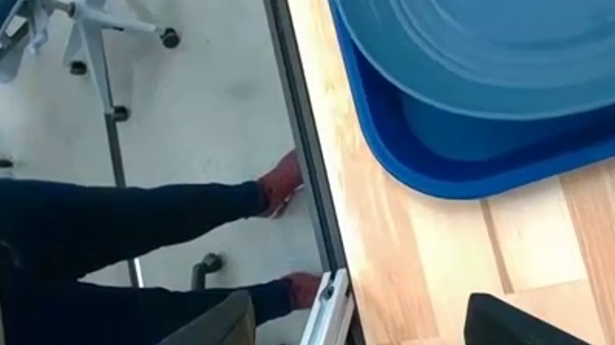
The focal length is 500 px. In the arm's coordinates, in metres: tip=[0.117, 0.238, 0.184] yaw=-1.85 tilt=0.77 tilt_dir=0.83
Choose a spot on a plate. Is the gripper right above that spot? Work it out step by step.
Plate: pixel (524, 34)
Where the gripper would land: (591, 258)
Offset right in the picture ≈ -0.034 m
Offset up in the picture ≈ 0.119 m
Picture right, in the arm's axes = (cos(yaw), sin(yaw)) = (cos(-1.85), sin(-1.85)) = (-0.276, -0.961)
Picture up, in the arm's axes = (-sin(yaw), cos(yaw)) = (0.961, -0.276)
Move = offset right · picture right + offset up · picture up = -0.034 · (-0.276, -0.961) + 0.119 · (0.961, -0.276) = (0.124, 0.000) m
New position = tip + move = (0.117, 0.238) + (0.124, 0.000) = (0.241, 0.238) m
Length of the move = √(0.124² + 0.000²) = 0.124 m
Lined up (within 0.02 m)? 0.124 ≥ 0.02, so no
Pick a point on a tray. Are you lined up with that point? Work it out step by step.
Tray: pixel (459, 157)
Where the gripper would land: (591, 258)
Offset right in the picture ≈ -0.070 m
Offset up in the picture ≈ 0.056 m
Picture right, in the arm's axes = (cos(yaw), sin(yaw)) = (cos(-1.85), sin(-1.85)) = (-0.276, -0.961)
Picture up, in the arm's axes = (-sin(yaw), cos(yaw)) = (0.961, -0.276)
Move = offset right · picture right + offset up · picture up = -0.070 · (-0.276, -0.961) + 0.056 · (0.961, -0.276) = (0.073, 0.052) m
New position = tip + move = (0.117, 0.238) + (0.073, 0.052) = (0.190, 0.290) m
Length of the move = √(0.073² + 0.052²) = 0.090 m
Lined up (within 0.02 m)? 0.090 ≥ 0.02, so no
